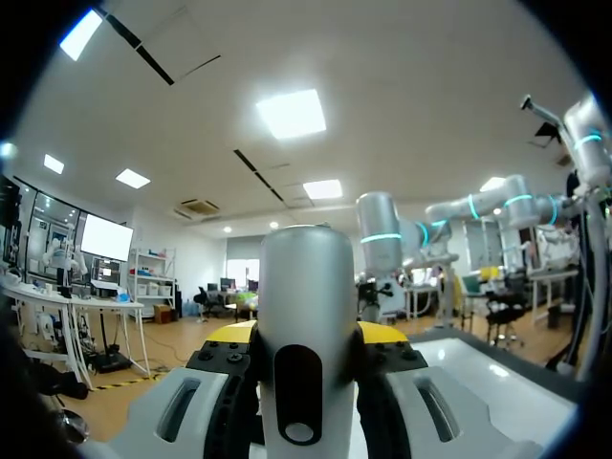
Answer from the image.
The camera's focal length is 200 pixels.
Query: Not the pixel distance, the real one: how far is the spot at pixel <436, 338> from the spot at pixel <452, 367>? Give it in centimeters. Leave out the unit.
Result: 32.1
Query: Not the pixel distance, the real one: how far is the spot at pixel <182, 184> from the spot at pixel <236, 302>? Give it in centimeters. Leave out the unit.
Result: 230.8
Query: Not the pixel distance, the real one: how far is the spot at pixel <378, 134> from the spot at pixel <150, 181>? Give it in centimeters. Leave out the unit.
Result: 367.5
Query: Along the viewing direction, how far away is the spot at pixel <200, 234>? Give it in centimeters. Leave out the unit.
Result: 554.1
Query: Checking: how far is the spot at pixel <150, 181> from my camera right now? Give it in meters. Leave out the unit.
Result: 2.639
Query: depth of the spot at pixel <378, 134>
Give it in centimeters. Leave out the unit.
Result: 214.8
